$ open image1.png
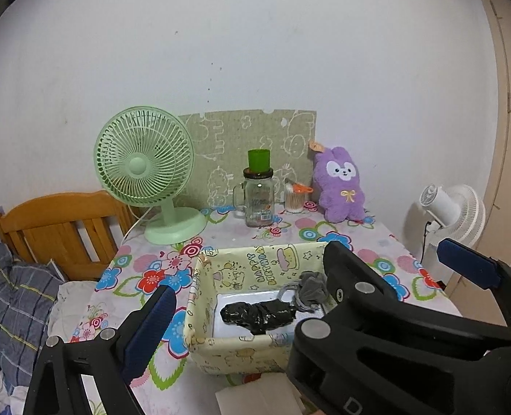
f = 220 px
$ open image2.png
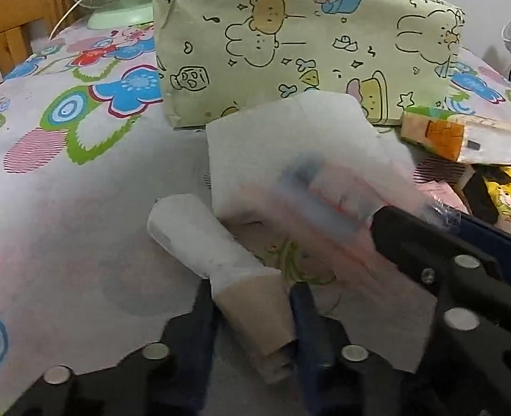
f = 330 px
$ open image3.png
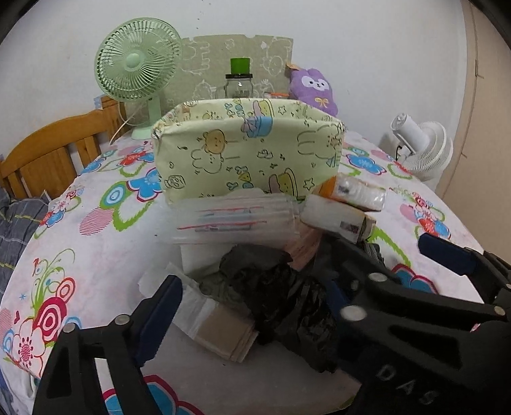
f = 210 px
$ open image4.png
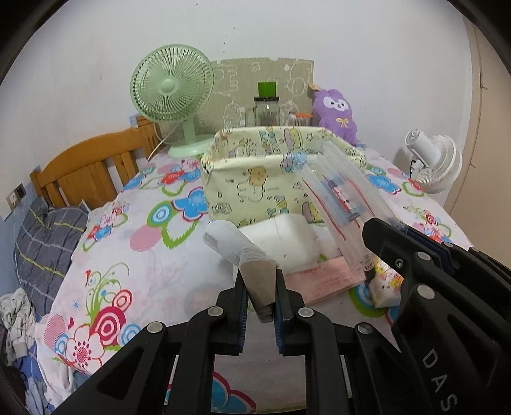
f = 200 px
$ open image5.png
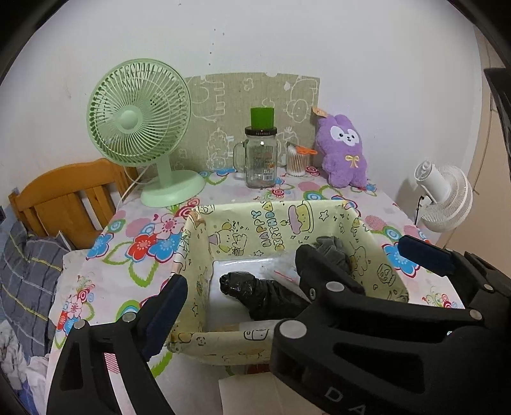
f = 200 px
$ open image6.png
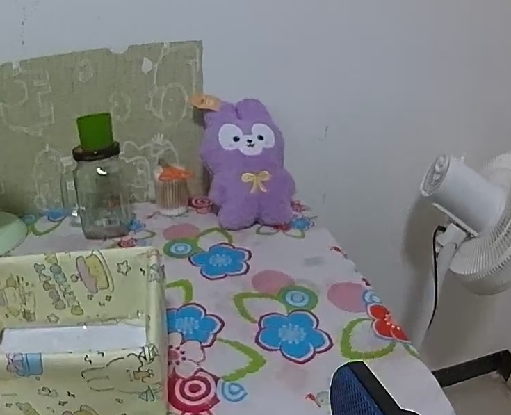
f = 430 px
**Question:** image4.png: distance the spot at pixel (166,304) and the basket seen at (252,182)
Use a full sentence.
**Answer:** The direct distance between the spot at pixel (166,304) and the basket seen at (252,182) works out to 6.3 inches.

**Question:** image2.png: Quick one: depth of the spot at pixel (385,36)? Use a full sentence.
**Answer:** Measured from the camera, the spot at pixel (385,36) is 6.5 inches away.

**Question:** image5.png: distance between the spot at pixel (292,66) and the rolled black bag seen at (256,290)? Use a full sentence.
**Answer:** The estimated distance from the rolled black bag seen at (256,290) to the spot at pixel (292,66) is 21.2 inches.

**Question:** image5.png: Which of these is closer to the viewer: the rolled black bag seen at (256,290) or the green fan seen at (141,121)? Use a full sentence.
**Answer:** Looking at the rolled black bag seen at (256,290) and the green fan seen at (141,121), what sits nearer the lens is the rolled black bag.

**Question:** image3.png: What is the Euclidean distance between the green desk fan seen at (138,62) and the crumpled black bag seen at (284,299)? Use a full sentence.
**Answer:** In the real scene, the green desk fan seen at (138,62) and the crumpled black bag seen at (284,299) are separated by 19.3 inches, point to point.

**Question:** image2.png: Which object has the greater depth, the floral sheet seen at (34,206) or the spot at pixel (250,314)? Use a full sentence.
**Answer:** Out of the floral sheet seen at (34,206) and the spot at pixel (250,314), the one further from the camera is the floral sheet seen at (34,206).

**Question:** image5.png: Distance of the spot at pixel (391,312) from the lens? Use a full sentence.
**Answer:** The spot at pixel (391,312) appears at a camera distance of 1.9 inches.

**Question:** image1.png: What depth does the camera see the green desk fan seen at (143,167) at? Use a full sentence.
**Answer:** Judging by eye, the green desk fan seen at (143,167) is 14.8 inches from the camera.

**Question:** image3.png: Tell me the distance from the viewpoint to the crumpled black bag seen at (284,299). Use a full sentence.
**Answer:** The crumpled black bag seen at (284,299) is at a depth of 4.3 inches.

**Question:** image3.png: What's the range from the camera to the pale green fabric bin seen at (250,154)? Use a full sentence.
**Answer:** The pale green fabric bin seen at (250,154) appears at a camera distance of 7.7 inches.

